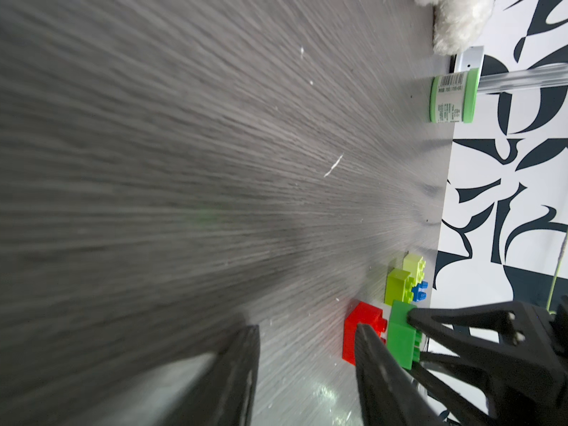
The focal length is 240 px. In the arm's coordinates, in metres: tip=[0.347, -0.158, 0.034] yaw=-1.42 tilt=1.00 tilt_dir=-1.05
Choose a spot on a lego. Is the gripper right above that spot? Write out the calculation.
Lego: pixel (404, 336)
Spot straight below the gripper: (268, 322)
Gap right in the image ≈ 0.099 m
Gap up in the image ≈ -0.050 m
Image right, in the arm's axes = (cos(yaw), sin(yaw)) = (cos(-1.42), sin(-1.42)) = (0.150, -0.989)
Image up, in the arm's axes = (-sin(yaw), cos(yaw)) = (0.989, 0.150)
Move = gap right * image right + gap up * image up = 0.099 * (0.150, -0.989) + (-0.050) * (0.989, 0.150) = (-0.035, -0.105) m
Goal = tip + move = (0.347, -0.158) + (-0.035, -0.105) = (0.312, -0.263) m
Distance to move = sqrt((-0.035)^2 + (-0.105)^2) = 0.111 m
Lined up (within 0.02 m)? 0.111 >= 0.02, so no
